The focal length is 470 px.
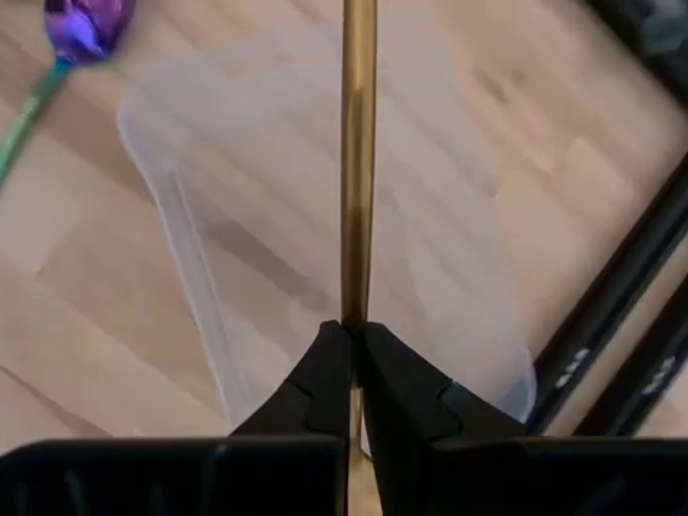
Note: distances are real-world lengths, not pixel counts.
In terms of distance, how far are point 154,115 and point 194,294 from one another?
0.103m

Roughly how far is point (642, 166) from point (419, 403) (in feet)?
1.085

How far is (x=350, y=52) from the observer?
0.290 ft

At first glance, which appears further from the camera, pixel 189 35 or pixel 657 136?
pixel 657 136

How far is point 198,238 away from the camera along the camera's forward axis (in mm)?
260

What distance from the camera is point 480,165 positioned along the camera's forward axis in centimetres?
29.9

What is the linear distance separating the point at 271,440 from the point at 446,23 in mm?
309

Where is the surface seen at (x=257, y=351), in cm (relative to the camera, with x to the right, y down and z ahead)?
(-5.1, 5.5, 26.9)

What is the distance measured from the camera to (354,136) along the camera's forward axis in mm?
92

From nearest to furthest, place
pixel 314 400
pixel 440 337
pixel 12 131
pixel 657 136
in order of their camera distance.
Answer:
pixel 314 400 → pixel 12 131 → pixel 440 337 → pixel 657 136

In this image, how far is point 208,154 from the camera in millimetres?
261

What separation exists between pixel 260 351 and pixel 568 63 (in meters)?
0.270

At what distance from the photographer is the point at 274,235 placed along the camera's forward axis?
27.0 centimetres

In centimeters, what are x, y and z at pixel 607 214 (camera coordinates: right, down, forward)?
(17.6, -2.9, 32.0)

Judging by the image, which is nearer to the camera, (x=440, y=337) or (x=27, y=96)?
(x=27, y=96)

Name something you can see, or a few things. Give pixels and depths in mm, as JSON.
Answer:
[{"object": "thin gold handle", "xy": [357, 158], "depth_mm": 93}]

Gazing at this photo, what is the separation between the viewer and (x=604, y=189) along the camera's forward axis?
0.319 m

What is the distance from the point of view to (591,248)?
318mm
